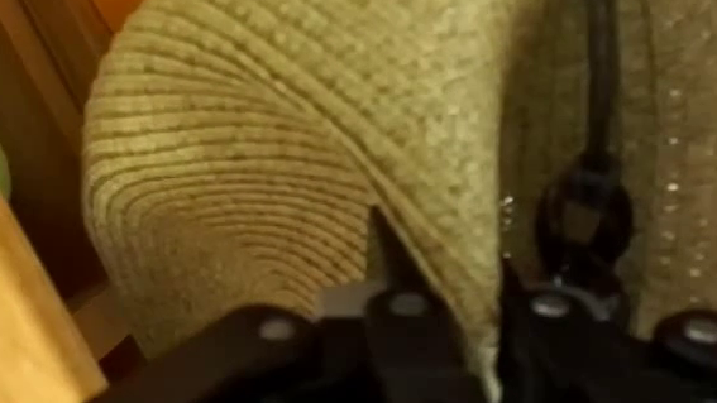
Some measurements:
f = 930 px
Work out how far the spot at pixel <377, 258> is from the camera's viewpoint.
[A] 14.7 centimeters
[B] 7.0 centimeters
A
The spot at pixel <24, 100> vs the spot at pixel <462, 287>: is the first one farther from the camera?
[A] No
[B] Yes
B
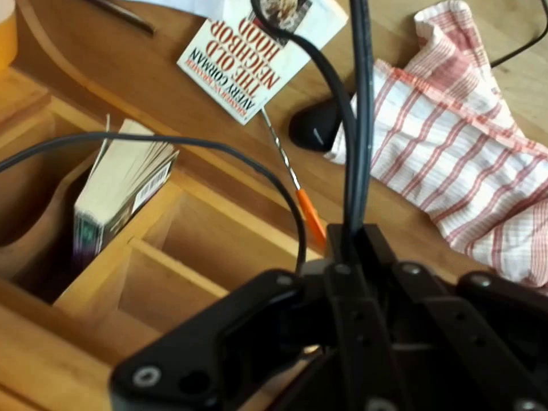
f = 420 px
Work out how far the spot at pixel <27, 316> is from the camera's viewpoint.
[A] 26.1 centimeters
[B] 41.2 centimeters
A
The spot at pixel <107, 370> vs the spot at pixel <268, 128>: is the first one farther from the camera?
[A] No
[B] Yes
A
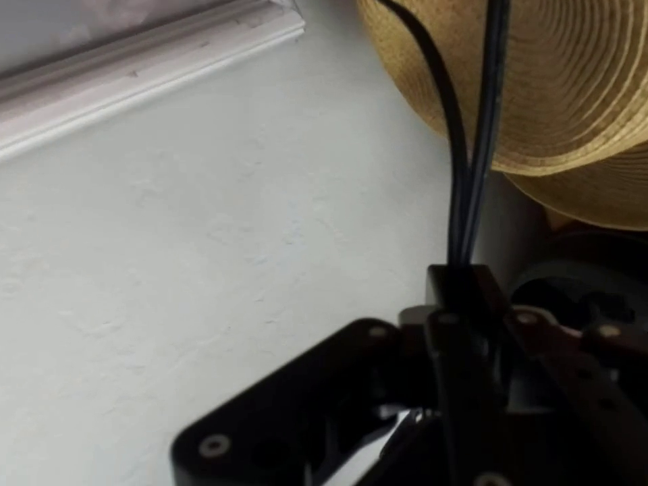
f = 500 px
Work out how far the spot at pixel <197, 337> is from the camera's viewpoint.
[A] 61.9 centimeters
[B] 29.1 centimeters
B
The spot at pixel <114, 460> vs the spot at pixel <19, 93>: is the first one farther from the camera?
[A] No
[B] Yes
B
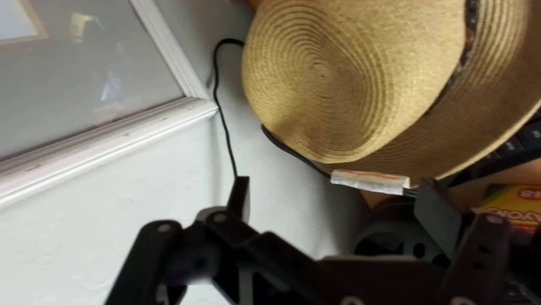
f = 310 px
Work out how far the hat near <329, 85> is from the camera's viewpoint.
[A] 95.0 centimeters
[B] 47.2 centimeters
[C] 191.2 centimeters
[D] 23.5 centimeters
D
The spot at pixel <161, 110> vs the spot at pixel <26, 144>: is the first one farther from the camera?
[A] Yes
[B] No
A
